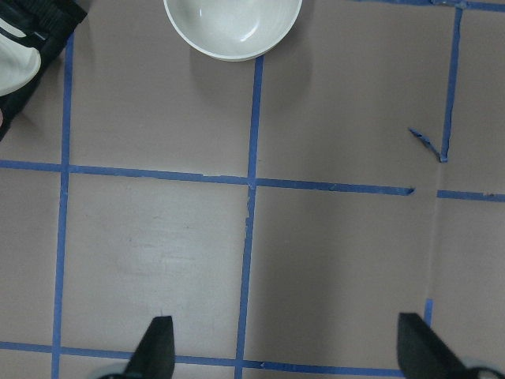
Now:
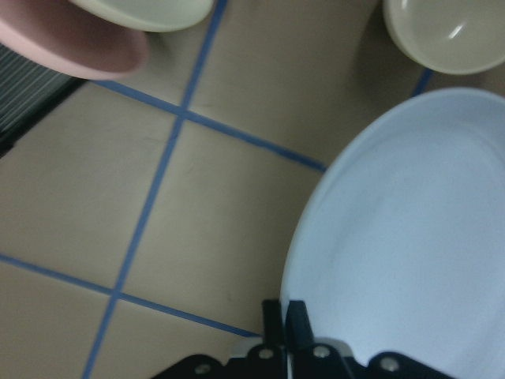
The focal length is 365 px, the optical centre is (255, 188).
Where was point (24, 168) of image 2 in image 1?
out of view
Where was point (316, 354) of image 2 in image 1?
on the gripper
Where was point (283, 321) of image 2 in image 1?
on the gripper
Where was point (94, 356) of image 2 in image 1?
out of view
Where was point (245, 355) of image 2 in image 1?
on the gripper
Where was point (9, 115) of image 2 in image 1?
out of view
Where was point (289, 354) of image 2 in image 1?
on the gripper
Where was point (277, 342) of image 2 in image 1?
on the gripper
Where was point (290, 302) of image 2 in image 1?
on the gripper
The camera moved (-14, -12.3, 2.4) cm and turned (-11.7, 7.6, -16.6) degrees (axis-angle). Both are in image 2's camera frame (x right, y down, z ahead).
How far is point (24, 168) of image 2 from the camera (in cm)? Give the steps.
Same point in image 1: out of view, so can't triangulate
Depth by eye ≈ 38.7 cm
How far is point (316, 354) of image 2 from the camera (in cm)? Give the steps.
Same point in image 1: it moves with the camera, so can't triangulate
Depth by eye ≈ 11.2 cm
